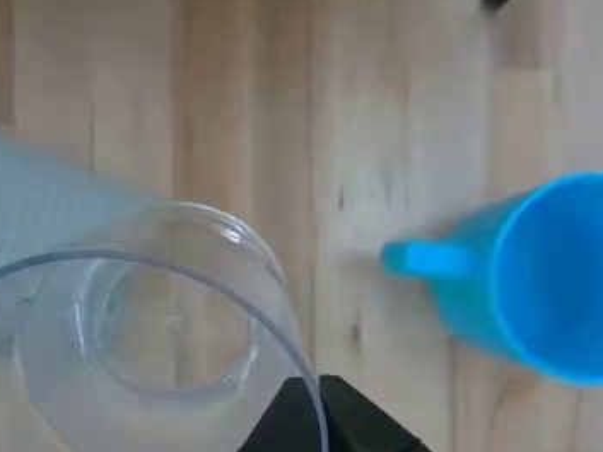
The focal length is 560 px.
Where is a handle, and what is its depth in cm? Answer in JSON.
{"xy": [412, 258], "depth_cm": 23.2}
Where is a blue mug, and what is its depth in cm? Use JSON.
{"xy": [564, 272], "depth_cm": 29.7}
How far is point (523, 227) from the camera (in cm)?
30.2
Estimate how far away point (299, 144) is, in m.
0.307
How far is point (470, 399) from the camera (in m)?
0.313
